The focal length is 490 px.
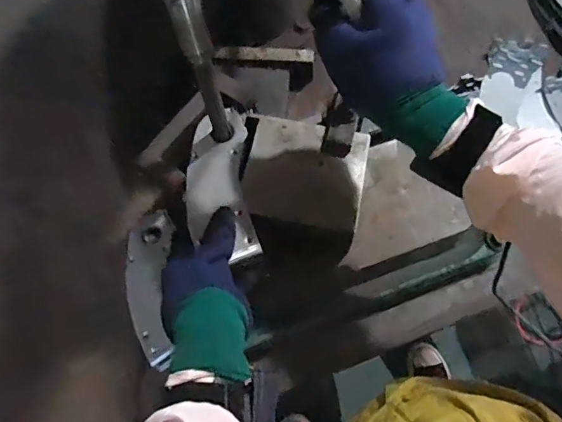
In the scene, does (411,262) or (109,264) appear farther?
(109,264)

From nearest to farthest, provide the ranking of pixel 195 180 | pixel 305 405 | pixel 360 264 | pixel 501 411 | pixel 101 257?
1. pixel 501 411
2. pixel 195 180
3. pixel 360 264
4. pixel 101 257
5. pixel 305 405

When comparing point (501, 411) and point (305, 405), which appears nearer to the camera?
point (501, 411)

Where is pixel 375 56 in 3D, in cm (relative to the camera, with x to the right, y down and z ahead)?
(7.1, -11.5, 34.8)

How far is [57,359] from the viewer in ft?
2.077

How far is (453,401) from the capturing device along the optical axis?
386mm

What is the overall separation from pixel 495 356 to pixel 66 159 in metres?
1.129

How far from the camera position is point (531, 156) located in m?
0.322

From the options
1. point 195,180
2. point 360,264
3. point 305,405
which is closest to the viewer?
point 195,180

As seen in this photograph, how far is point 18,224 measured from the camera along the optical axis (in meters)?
0.647

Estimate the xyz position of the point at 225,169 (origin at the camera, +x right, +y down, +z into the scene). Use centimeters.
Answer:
(-5.8, -4.6, 52.3)

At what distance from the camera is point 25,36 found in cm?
77.9

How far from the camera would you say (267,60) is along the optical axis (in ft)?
2.040

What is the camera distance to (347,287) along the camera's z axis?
0.615 meters

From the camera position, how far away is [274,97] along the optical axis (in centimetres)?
62.3

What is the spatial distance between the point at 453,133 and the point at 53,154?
0.556 meters

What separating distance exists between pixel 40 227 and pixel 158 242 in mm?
150

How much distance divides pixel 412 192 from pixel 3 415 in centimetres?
53.2

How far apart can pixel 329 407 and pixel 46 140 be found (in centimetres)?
88.0

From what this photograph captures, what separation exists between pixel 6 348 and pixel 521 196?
59.4 cm

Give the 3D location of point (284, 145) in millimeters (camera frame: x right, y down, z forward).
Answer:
(5, -73, 536)

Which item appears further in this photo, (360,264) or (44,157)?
(44,157)

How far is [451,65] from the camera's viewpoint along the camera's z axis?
0.748 m
